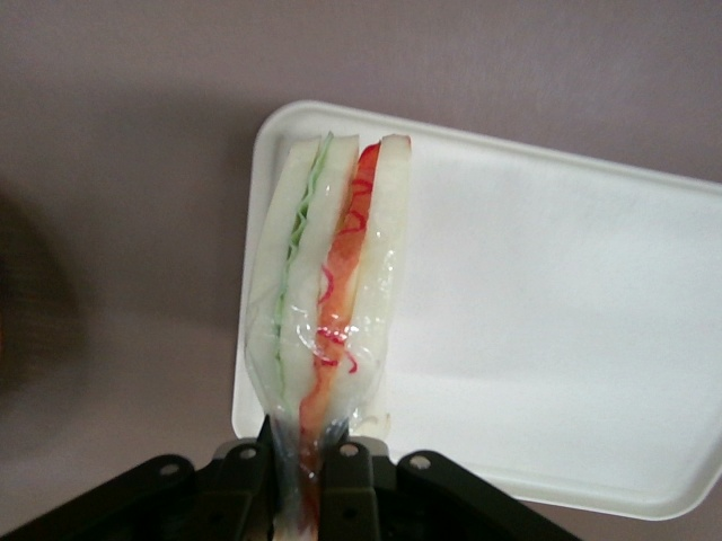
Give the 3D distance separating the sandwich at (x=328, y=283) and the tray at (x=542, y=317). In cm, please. The distance from the sandwich at (x=328, y=283) to the tray at (x=542, y=317) is 22.0cm.
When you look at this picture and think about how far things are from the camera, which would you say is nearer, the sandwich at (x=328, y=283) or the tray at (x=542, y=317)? Measured from the camera, the closer of the sandwich at (x=328, y=283) and the tray at (x=542, y=317) is the sandwich.
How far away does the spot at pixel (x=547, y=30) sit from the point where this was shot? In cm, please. The spot at pixel (x=547, y=30) has a depth from the camera of 23.9cm.
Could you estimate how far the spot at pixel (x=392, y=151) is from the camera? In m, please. From the lens, the spot at pixel (x=392, y=151) is about 0.158m away.
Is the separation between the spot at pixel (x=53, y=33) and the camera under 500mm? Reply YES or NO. YES
